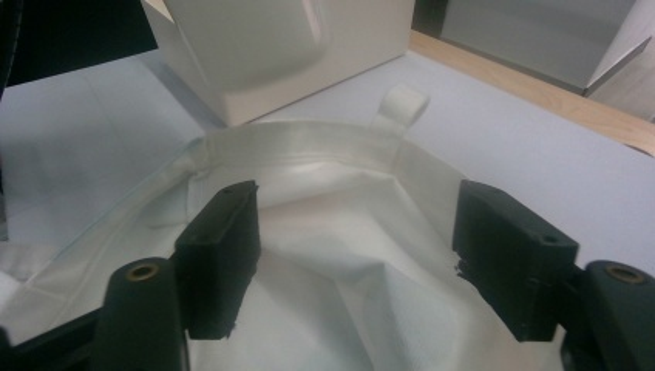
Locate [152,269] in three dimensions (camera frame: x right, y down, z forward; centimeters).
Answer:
(-3.4, 1.7, 6.5)

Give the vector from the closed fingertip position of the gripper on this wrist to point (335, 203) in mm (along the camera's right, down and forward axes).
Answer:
(-3, 6, 117)

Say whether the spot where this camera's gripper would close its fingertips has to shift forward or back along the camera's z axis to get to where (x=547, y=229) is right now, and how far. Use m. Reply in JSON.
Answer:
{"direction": "back", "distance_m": 0.040}

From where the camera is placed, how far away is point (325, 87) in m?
0.408

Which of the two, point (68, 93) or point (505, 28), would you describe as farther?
point (505, 28)

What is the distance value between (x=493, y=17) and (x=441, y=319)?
1.795m

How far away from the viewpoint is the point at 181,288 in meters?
0.068

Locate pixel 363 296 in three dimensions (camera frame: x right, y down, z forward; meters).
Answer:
(0.021, 0.064, 0.195)

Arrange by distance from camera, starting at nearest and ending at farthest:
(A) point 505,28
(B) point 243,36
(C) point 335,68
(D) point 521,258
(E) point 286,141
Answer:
(D) point 521,258
(E) point 286,141
(B) point 243,36
(C) point 335,68
(A) point 505,28

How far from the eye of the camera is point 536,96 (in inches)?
16.91

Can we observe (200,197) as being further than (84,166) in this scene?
No

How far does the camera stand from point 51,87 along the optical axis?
0.422m

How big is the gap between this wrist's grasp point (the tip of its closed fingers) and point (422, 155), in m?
0.100

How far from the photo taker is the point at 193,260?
68 mm

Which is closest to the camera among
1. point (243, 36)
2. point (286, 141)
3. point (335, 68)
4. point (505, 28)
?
point (286, 141)

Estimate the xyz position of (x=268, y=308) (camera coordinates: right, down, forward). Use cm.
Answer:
(-3.5, 7.3, 19.7)

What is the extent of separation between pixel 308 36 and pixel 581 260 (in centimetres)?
31.1

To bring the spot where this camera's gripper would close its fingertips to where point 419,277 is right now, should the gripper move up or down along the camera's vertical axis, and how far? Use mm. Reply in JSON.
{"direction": "down", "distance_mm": 50}

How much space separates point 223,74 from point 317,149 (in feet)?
0.487

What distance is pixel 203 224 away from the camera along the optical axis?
7.5 cm

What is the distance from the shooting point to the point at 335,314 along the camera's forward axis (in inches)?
7.54

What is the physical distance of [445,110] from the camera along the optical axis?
381mm

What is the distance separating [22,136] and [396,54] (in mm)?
451

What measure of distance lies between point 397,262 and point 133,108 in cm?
35.2

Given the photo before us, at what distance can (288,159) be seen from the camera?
230 millimetres

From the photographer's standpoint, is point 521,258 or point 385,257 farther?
point 385,257

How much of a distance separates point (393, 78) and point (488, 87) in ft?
0.388
